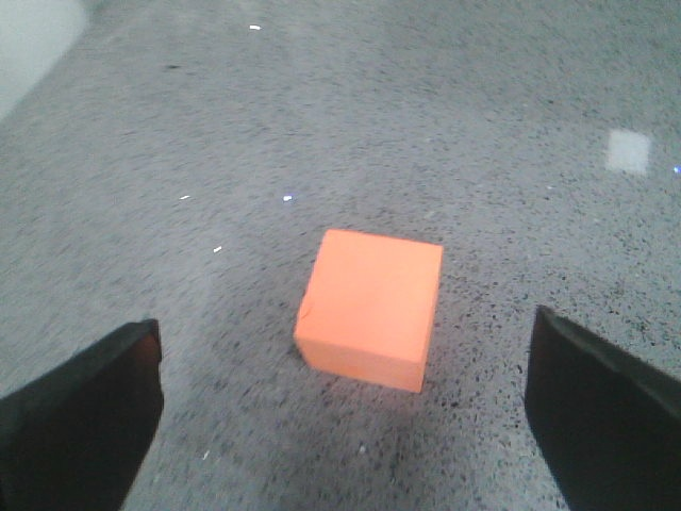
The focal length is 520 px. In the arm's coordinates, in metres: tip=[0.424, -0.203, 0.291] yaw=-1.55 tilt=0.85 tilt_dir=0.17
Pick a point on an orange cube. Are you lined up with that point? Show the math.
Orange cube: pixel (367, 308)
Going straight down, the gripper lands at: (383, 455)
Gap right in the image ~ -0.003 m
Gap up in the image ~ 0.058 m
Image right, in the arm's axes = (cos(yaw), sin(yaw)) = (cos(-1.55), sin(-1.55)) = (0.021, -1.000)
Image up, in the arm's axes = (-sin(yaw), cos(yaw)) = (1.000, 0.021)
Move = gap right * image right + gap up * image up = -0.003 * (0.021, -1.000) + 0.058 * (1.000, 0.021) = (0.058, 0.004) m
New position = tip + move = (0.424, -0.203) + (0.058, 0.004) = (0.482, -0.199) m
Distance to move = sqrt(0.058**2 + 0.004**2) = 0.058 m
Lined up (within 0.02 m)? 0.058 >= 0.02, so no
